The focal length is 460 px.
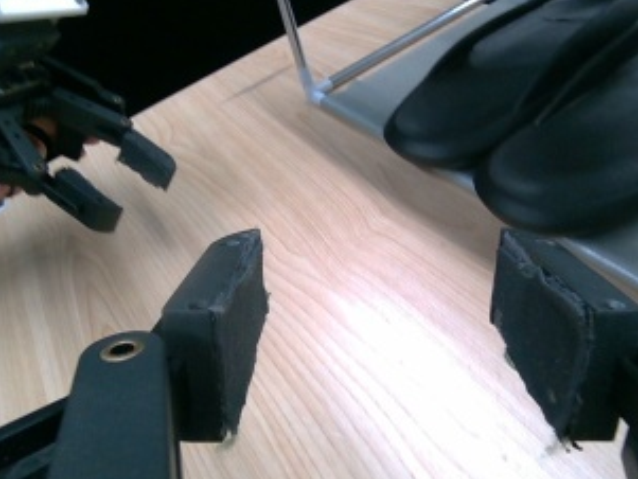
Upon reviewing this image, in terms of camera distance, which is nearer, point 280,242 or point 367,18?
point 280,242

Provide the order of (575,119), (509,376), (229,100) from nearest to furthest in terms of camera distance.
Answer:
(509,376) → (575,119) → (229,100)

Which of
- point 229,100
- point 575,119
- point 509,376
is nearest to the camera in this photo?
point 509,376

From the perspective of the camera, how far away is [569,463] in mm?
191

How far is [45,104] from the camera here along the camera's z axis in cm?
29.4

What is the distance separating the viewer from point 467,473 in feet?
0.65

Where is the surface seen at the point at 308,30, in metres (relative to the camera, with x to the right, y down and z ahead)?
(-0.012, -0.248, 0.548)

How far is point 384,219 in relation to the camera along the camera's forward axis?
0.31 m

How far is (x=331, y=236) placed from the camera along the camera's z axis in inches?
12.45

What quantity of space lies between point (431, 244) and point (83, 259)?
26.7 centimetres

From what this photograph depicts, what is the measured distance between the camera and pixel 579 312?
0.07 meters

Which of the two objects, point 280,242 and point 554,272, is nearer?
point 554,272

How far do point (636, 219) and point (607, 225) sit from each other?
3.1 centimetres

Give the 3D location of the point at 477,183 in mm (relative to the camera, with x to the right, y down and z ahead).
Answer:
(95, -34, 271)

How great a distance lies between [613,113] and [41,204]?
18.53 inches

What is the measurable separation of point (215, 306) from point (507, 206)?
8.68 inches

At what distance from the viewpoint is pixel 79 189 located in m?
0.26

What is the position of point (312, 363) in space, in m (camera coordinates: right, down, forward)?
(-0.003, 0.069, 0.256)

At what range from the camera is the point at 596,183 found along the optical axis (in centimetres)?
24.3

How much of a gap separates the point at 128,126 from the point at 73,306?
0.14 meters

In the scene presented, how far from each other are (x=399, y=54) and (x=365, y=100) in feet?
0.29

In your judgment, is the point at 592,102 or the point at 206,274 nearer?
the point at 206,274

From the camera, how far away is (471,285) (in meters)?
0.26
